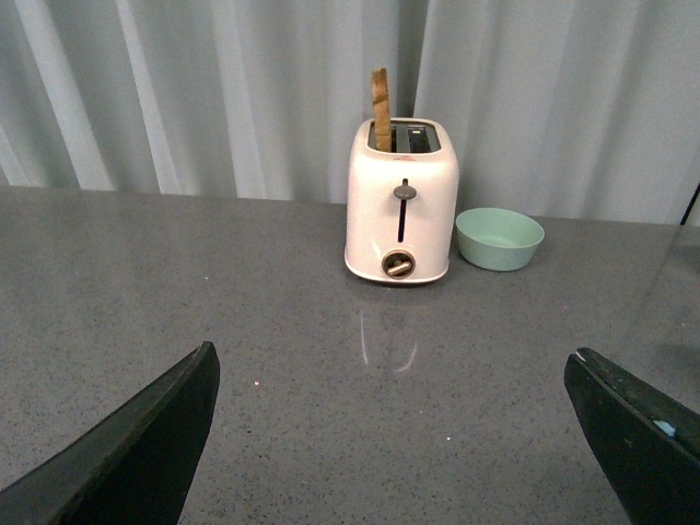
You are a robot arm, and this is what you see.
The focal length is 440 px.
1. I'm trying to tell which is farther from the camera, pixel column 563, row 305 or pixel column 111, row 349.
pixel column 563, row 305
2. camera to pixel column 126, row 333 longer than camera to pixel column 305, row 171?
No
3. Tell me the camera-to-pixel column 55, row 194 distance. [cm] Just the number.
81.5
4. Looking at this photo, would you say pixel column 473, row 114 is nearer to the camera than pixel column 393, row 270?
No
